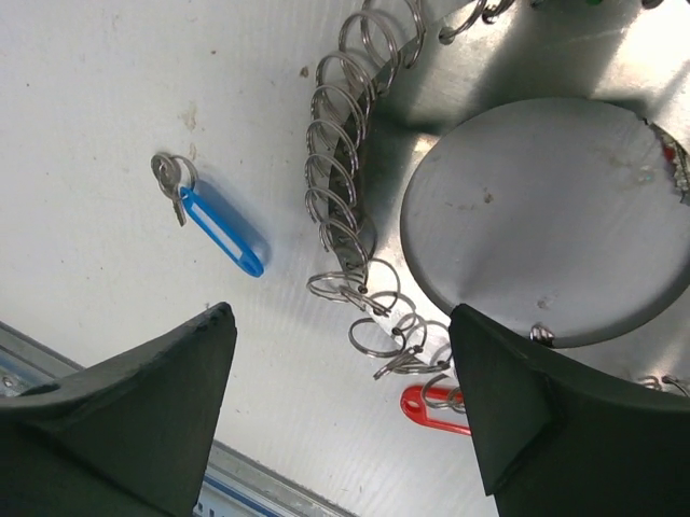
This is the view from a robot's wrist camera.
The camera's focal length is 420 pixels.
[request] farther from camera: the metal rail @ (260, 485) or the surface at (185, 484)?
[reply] The metal rail @ (260, 485)
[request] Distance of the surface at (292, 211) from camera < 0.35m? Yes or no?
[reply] Yes
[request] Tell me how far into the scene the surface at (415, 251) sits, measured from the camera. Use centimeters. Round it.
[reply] 15cm
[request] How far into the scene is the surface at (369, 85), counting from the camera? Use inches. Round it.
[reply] 5in
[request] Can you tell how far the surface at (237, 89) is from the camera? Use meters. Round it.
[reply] 0.15m
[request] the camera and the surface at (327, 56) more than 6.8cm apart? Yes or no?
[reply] Yes
